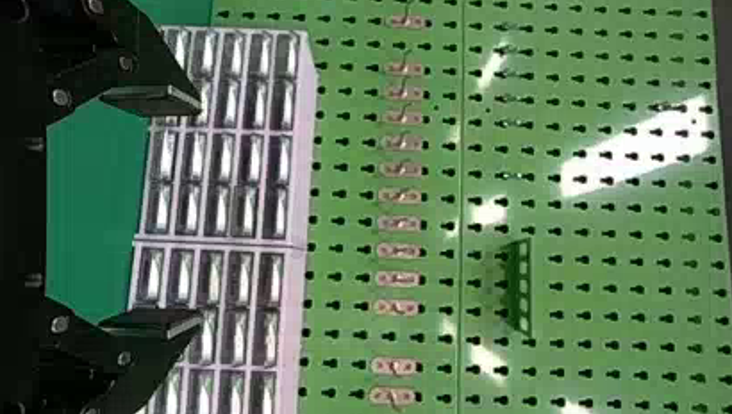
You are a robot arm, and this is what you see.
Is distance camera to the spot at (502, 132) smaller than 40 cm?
no
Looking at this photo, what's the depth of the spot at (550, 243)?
69.4 cm
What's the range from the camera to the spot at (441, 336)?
69.4 cm
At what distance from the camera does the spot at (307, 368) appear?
66.3 cm
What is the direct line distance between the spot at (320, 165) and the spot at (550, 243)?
44.5 cm
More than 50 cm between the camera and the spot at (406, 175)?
yes
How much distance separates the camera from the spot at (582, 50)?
74.9 cm
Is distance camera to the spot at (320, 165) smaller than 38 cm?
no
